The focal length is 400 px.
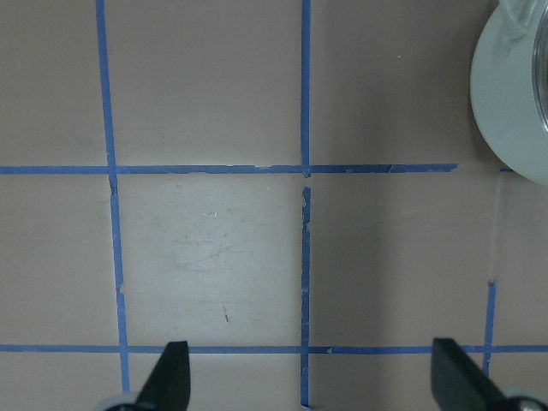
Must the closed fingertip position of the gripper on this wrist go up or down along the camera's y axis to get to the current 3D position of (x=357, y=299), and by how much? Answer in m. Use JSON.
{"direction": "down", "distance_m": 0.061}

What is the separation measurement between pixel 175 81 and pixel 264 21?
125mm

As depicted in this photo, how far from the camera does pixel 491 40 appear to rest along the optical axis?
0.40 meters

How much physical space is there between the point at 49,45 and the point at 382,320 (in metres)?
0.53

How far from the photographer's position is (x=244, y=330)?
0.52m

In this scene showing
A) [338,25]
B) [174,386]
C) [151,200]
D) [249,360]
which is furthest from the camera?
[249,360]

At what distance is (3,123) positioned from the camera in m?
0.48

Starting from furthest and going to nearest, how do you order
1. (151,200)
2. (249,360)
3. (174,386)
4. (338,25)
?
(249,360) > (151,200) > (338,25) > (174,386)

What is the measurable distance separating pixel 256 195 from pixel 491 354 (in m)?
0.38

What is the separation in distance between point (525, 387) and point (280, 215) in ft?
1.32

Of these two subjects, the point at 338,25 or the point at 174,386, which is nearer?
the point at 174,386

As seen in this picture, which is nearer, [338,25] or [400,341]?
[338,25]

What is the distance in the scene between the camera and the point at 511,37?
362 mm

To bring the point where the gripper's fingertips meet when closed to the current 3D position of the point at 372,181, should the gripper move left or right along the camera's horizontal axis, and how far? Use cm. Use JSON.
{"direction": "right", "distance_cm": 10.5}

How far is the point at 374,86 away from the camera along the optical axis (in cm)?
46.9

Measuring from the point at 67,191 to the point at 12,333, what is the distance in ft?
0.69

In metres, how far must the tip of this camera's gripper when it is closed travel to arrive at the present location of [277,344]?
0.38

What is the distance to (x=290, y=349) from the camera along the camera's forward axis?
0.52m

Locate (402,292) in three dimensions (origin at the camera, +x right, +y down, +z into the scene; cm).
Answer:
(16.1, 11.0, 51.0)

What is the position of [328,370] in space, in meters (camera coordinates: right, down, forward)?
(0.069, 0.217, 0.528)

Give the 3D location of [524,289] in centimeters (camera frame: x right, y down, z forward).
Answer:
(31.8, 10.6, 50.7)

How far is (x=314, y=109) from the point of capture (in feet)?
1.56

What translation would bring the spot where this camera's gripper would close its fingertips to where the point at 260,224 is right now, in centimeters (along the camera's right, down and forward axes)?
(-3.2, -3.5, 33.7)

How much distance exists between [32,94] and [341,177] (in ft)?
1.26

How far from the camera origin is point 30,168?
490 mm

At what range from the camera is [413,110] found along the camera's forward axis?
473 millimetres

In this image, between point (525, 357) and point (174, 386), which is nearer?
point (174, 386)
